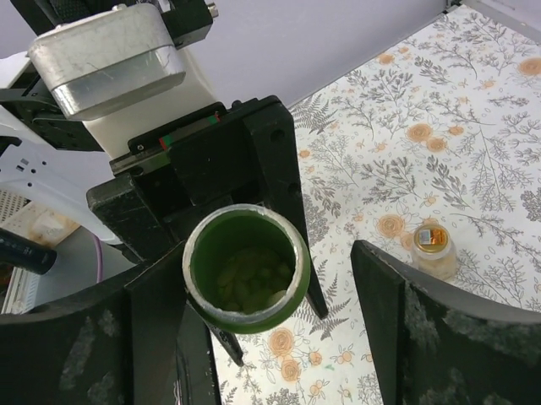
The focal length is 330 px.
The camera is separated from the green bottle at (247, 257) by 15.4 centimeters.
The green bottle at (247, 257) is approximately 4.4 centimeters in width.
